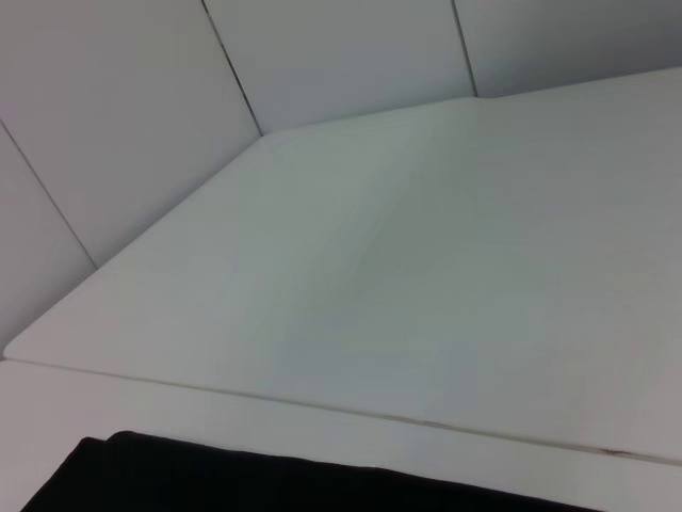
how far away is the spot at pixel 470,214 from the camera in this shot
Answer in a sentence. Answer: I'd estimate 64.0 cm.
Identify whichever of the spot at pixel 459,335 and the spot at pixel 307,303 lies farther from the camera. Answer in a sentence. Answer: The spot at pixel 307,303, it's more distant.
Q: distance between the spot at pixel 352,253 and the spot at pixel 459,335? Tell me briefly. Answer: ~20.0 cm
